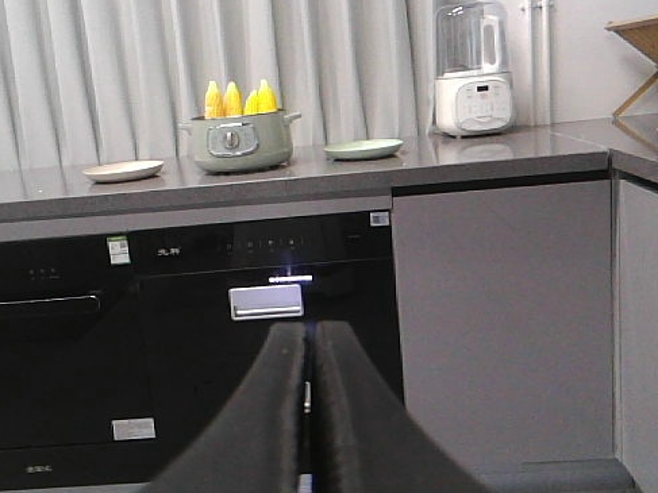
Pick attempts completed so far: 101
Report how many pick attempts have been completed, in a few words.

101 pick attempts

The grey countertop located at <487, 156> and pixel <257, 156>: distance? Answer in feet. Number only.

1.7

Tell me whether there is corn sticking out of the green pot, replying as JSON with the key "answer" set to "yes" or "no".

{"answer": "yes"}

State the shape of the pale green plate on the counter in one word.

Round

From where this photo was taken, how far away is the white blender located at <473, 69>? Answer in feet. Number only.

6.0

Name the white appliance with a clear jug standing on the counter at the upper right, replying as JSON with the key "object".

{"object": "blender"}

